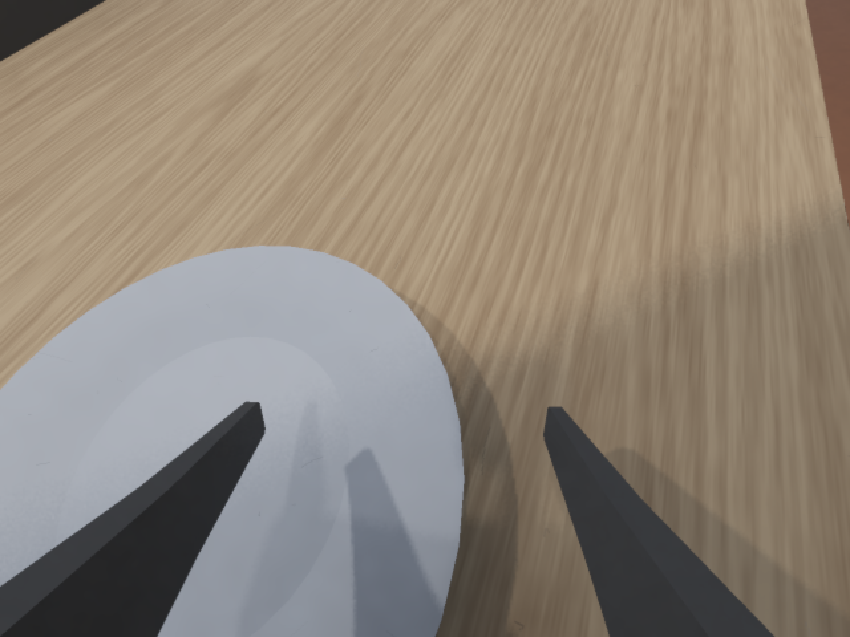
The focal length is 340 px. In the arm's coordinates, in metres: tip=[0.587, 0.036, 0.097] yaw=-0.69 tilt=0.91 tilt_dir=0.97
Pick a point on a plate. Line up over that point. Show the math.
Plate: at (320, 467)
Going straight down, the gripper lands at: (410, 428)
Offset right in the image ≈ -0.038 m
Offset up in the image ≈ -0.013 m
Image right, in the arm's axes = (cos(yaw), sin(yaw)) = (cos(-0.69), sin(-0.69)) = (0.771, -0.637)
Image up, in the arm's axes = (-sin(yaw), cos(yaw)) = (0.637, 0.771)
Move = offset right * image right + offset up * image up = -0.038 * (0.771, -0.637) + (-0.013) * (0.637, 0.771) = (-0.038, 0.014) m
Target = tip + move = (0.587, 0.036) + (-0.038, 0.014) = (0.549, 0.050) m
Distance to move = sqrt((-0.038)^2 + 0.014^2) = 0.040 m
Lined up already (within 0.02 m)? 0.040 >= 0.02, so no
